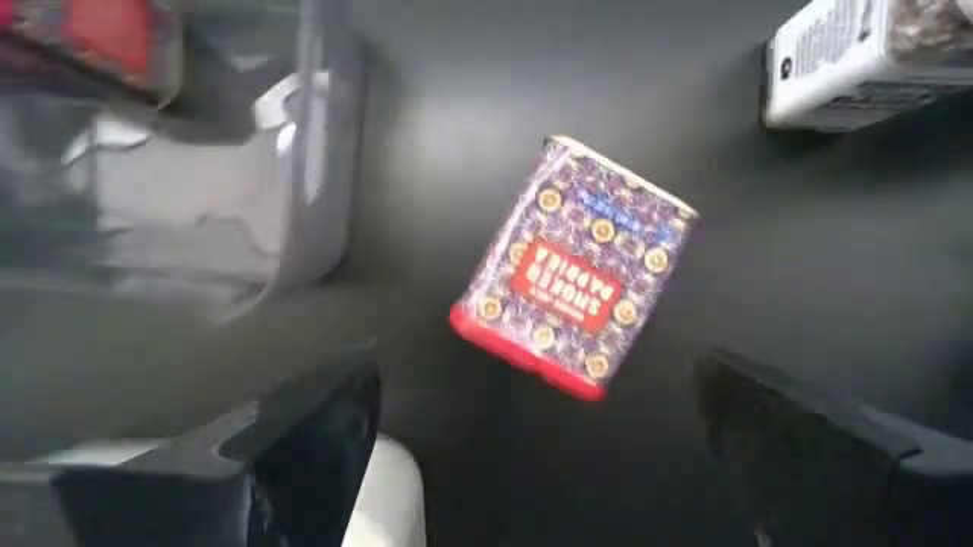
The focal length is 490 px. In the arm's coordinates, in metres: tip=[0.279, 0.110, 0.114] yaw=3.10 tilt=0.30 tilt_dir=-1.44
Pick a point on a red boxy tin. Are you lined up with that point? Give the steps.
Red boxy tin: pixel (576, 266)
Going straight down, the gripper lands at: (530, 313)
Error right in the picture ≈ 0.017 m
Error up in the picture ≈ 0.018 m
Picture right, in the arm's axes = (cos(yaw), sin(yaw)) = (cos(3.10), sin(3.10)) = (-0.999, 0.042)
Picture up, in the arm's axes = (-sin(yaw), cos(yaw)) = (-0.042, -0.999)
Move = error right × picture right + error up × picture up = 0.017 × (-0.999, 0.042) + 0.018 × (-0.042, -0.999) = (-0.018, -0.017) m
Goal = tip + move = (0.279, 0.110) + (-0.018, -0.017) = (0.261, 0.093) m
Length of the move = √((-0.018)² + (-0.017)²) = 0.025 m
Lined up (within 0.02 m)? 0.025 ≥ 0.02, so no
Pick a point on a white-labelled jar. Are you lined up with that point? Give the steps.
White-labelled jar: pixel (859, 55)
Going straight down, the gripper lands at: (530, 313)
Error right in the picture ≈ 0.108 m
Error up in the picture ≈ 0.089 m
Picture right, in the arm's axes = (cos(yaw), sin(yaw)) = (cos(3.10), sin(3.10)) = (-0.999, 0.042)
Picture up, in the arm's axes = (-sin(yaw), cos(yaw)) = (-0.042, -0.999)
Move = error right × picture right + error up × picture up = 0.108 × (-0.999, 0.042) + 0.089 × (-0.042, -0.999) = (-0.112, -0.084) m
Goal = tip + move = (0.279, 0.110) + (-0.112, -0.084) = (0.167, 0.026) m
Length of the move = √((-0.112)² + (-0.084)²) = 0.140 m
Lined up (within 0.02 m)? 0.140 ≥ 0.02, so no
